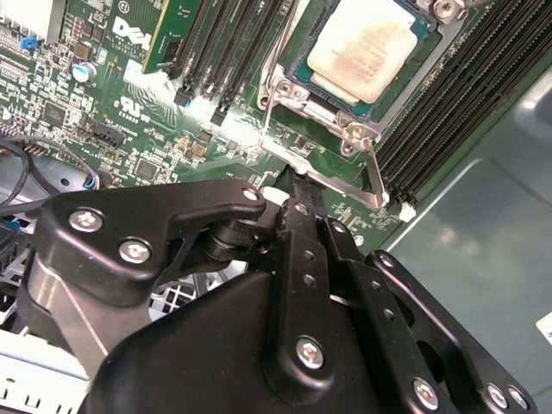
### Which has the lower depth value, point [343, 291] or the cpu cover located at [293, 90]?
point [343, 291]

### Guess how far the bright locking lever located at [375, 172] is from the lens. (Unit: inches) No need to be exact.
8 in

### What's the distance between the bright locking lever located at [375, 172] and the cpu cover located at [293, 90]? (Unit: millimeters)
64 mm

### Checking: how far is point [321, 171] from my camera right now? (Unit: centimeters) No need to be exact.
21 cm

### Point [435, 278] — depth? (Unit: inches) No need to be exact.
7 in

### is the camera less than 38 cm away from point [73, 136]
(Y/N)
Y

